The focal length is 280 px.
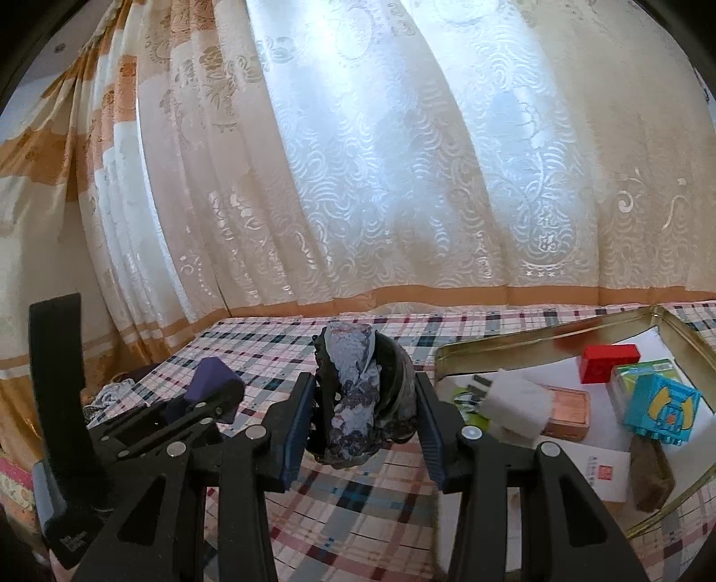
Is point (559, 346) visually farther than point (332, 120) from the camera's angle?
No

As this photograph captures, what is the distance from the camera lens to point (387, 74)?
0.865ft

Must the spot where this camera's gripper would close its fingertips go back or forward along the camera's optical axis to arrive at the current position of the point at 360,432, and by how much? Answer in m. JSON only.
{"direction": "back", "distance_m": 0.036}

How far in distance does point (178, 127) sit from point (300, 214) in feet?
1.280

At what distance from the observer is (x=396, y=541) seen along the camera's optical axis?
5.13 inches

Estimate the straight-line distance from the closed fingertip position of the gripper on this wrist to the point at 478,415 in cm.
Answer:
9.7

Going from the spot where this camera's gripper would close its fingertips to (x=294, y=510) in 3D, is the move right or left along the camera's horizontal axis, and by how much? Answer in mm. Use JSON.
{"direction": "left", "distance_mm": 52}

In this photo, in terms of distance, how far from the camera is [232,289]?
578mm

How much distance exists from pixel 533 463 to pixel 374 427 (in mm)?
58

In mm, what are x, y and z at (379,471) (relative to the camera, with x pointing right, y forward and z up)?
(15, 189, -128)

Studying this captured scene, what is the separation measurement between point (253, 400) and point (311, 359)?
0.329ft

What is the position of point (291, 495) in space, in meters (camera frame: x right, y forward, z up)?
(-0.056, 0.179, -0.150)

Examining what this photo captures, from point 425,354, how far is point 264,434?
0.894ft

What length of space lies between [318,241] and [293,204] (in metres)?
0.074

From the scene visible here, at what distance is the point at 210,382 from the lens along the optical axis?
0.545ft

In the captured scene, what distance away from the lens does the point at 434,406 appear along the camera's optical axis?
0.089 m

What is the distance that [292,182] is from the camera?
38.3cm

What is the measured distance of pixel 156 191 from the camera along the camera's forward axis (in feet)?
1.575

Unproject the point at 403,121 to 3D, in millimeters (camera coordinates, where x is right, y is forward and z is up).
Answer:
(56, 295, 245)

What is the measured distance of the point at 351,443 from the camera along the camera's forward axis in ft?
0.302

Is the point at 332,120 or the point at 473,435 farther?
the point at 332,120

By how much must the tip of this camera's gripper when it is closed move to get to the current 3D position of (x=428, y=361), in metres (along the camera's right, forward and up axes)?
(0.076, 0.178, -0.024)

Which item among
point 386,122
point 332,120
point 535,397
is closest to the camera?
point 535,397

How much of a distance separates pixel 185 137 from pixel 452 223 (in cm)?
55.8

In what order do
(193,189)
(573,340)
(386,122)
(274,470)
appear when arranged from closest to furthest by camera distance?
(274,470)
(573,340)
(386,122)
(193,189)

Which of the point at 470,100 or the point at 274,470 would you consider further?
the point at 470,100

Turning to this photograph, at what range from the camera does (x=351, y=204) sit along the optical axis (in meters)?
0.397
